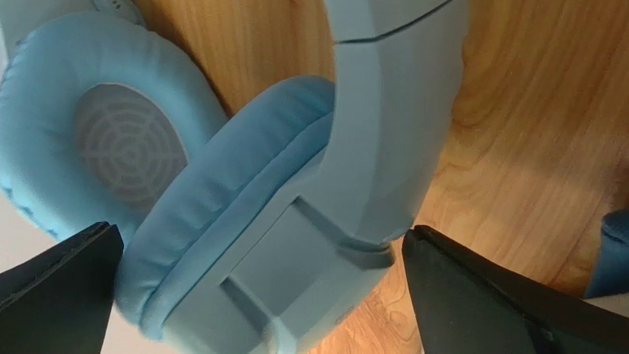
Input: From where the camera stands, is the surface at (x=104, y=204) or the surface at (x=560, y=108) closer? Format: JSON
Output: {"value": "surface at (x=560, y=108)"}
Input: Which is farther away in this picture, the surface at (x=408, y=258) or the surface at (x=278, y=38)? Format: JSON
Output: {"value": "surface at (x=278, y=38)"}
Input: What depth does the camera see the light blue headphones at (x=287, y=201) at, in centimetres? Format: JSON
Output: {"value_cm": 11.3}
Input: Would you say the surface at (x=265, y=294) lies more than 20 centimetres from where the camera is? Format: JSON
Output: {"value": false}
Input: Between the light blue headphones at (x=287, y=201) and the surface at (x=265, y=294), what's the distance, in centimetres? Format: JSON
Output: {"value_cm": 2.1}
